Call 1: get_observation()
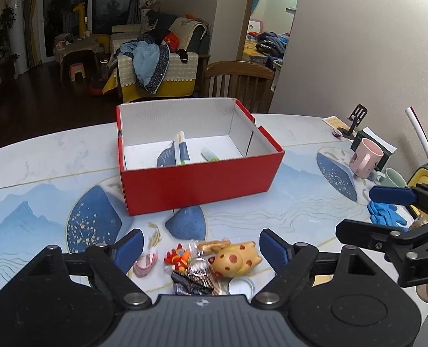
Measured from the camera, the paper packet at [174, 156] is 42.7 cm away.
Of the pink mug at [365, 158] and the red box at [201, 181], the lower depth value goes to the red box.
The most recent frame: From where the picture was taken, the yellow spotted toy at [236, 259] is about 28.3 cm away.
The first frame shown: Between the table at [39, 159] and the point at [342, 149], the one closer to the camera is the table at [39, 159].
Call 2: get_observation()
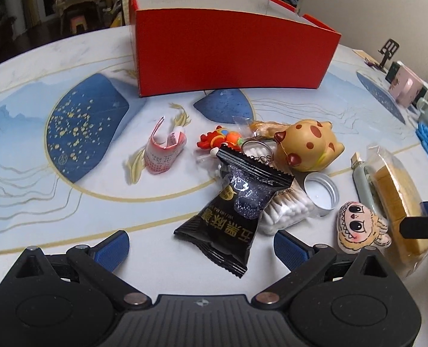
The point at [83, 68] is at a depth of 28.1 cm.
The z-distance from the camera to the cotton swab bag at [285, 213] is 15.9 cm.
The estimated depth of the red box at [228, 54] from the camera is 23.4 cm.
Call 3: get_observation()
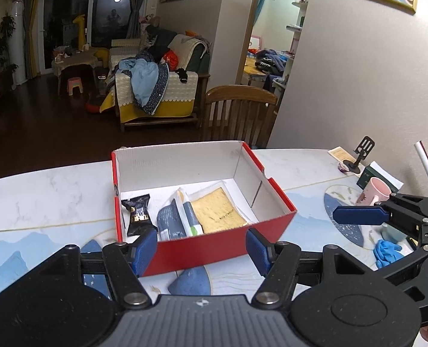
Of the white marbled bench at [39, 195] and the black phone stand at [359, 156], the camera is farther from the black phone stand.
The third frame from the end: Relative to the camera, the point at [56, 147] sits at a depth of 46.0 cm.
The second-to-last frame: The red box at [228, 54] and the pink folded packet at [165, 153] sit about 14.6 cm from each other.
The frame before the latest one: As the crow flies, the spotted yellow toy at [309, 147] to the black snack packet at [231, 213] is 8.3 cm.
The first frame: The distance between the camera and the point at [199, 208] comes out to 40.5 cm.
